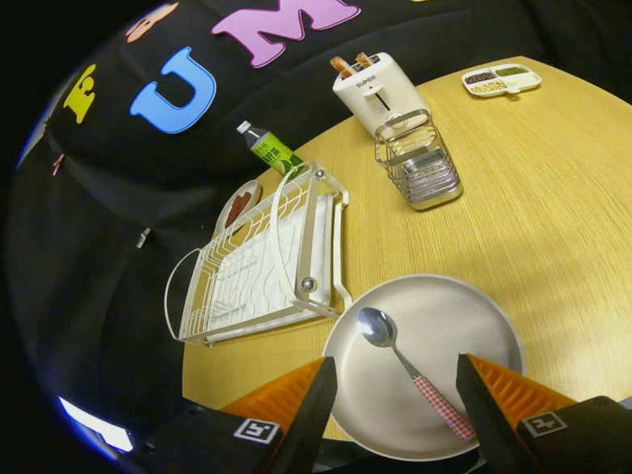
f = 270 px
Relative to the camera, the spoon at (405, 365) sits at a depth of 218 millimeters.
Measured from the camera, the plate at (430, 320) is 225 millimeters away.
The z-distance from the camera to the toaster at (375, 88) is 363 millimeters.
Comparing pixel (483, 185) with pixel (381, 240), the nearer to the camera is pixel (483, 185).
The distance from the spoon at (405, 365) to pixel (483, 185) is 251 millimeters.
